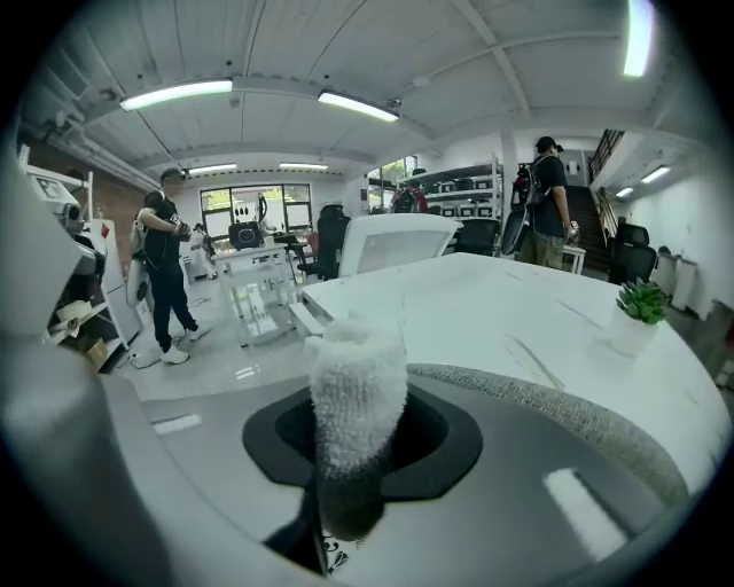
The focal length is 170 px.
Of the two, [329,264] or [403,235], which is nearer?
[403,235]

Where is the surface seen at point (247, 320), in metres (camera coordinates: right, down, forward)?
(-1.370, 0.384, 1.710)

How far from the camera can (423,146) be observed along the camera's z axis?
3065mm

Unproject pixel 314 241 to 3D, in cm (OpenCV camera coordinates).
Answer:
(-104.8, -89.7, 326.9)

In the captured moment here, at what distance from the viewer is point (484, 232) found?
5.720 ft

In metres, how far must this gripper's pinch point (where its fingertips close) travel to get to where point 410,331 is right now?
0.096

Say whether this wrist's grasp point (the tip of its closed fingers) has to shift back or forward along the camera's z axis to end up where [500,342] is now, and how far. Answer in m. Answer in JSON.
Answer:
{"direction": "forward", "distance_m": 0.045}

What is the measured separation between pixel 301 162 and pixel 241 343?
14.501 feet

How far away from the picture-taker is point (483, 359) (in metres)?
0.134

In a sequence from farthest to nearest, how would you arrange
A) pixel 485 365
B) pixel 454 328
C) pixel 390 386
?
pixel 454 328 → pixel 485 365 → pixel 390 386

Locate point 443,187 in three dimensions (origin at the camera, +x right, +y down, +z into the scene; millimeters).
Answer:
(1333, -1761, 2675)

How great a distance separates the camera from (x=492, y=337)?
16.1cm

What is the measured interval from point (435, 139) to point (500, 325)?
422.0 cm

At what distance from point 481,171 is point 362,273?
10.204 feet

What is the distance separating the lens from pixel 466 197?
8.228 ft

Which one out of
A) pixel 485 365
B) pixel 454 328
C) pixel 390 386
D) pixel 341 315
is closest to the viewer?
pixel 390 386

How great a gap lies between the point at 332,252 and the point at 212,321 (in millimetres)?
1685

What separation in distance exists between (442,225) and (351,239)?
290mm

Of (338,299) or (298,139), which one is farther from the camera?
(298,139)

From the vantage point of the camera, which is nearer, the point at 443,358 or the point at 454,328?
the point at 443,358

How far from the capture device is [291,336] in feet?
4.794

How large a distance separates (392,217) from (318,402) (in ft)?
1.146

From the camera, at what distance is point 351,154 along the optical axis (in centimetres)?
376.6

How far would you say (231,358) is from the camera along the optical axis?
3.708 ft

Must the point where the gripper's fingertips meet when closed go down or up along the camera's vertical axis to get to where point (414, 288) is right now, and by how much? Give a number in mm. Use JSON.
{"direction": "up", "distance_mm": 50}

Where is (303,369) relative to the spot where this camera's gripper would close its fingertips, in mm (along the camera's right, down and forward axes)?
(-441, 524, 983)

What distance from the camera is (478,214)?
234.8cm
